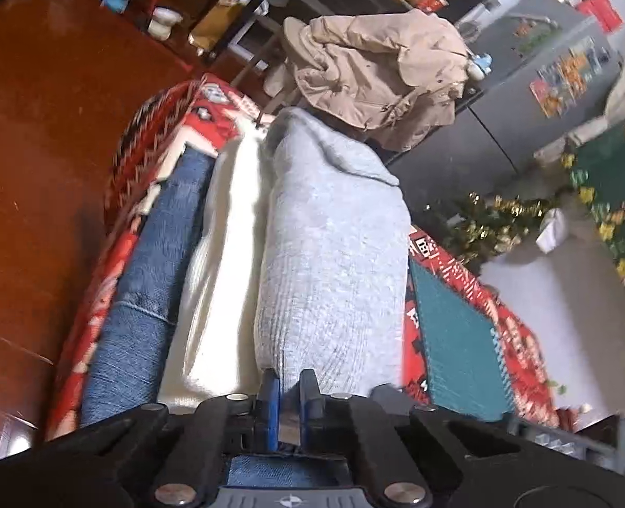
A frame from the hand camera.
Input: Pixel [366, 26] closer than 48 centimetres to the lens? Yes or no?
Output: no
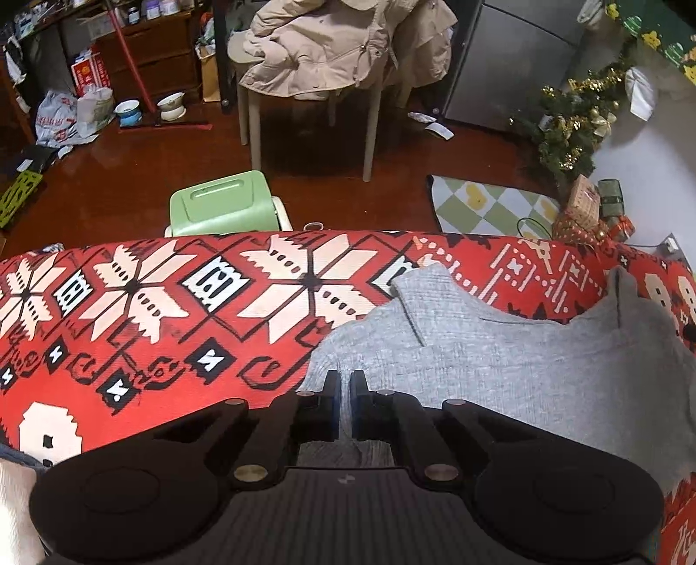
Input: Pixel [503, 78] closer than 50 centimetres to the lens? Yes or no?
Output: no
